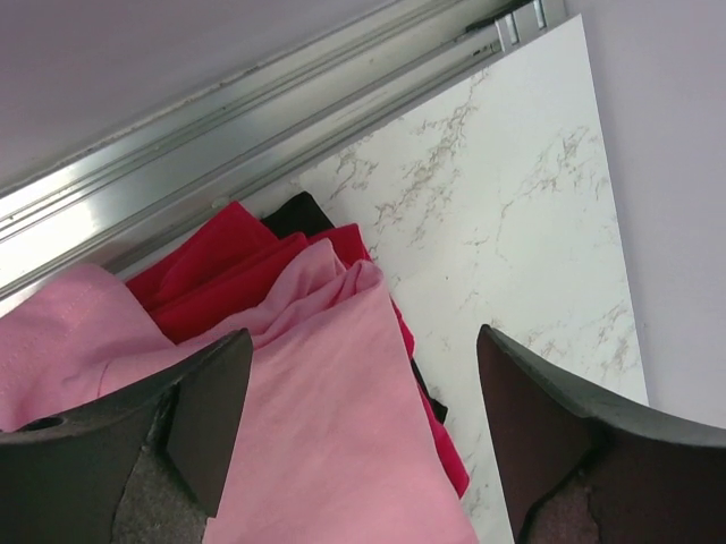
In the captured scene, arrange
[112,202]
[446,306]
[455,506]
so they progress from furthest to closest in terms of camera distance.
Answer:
[446,306]
[455,506]
[112,202]

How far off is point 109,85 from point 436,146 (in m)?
0.19

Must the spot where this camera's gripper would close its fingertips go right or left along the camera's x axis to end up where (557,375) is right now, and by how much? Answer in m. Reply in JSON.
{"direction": "right", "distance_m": 0.042}

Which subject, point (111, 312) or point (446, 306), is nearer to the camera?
point (111, 312)

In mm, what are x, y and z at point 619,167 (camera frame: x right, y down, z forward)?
(213, -91, 375)

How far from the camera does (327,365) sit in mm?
189

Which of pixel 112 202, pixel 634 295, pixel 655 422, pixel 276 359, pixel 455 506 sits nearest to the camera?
pixel 655 422

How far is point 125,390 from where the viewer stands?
0.09m

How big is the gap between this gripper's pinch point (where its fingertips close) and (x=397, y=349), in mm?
63

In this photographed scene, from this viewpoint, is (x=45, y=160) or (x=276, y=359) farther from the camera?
(x=45, y=160)

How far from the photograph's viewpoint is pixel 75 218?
229 millimetres

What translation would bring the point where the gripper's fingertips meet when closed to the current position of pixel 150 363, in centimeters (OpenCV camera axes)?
(-8.2, 1.6, 2.0)

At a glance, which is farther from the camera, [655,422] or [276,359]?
[276,359]

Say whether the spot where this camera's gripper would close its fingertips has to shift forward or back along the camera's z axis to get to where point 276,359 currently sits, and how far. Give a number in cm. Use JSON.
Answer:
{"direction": "forward", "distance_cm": 2.6}

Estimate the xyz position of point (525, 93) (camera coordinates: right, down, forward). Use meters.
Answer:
(0.110, -0.127, 0.312)

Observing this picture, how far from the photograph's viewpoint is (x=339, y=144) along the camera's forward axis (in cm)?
26.3

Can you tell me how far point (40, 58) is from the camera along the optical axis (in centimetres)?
20.8

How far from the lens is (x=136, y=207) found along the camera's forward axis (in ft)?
0.78

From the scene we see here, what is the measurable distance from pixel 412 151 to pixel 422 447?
0.573ft

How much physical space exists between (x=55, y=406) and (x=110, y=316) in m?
0.04

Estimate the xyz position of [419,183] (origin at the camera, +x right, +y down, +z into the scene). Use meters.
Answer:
(0.032, -0.059, 0.288)

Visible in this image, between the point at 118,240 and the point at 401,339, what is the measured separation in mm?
156

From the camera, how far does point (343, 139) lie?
26.5cm

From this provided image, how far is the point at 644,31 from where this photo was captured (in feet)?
0.98

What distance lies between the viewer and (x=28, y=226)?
0.723ft

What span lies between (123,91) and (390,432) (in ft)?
0.72

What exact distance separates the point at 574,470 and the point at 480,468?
356 mm
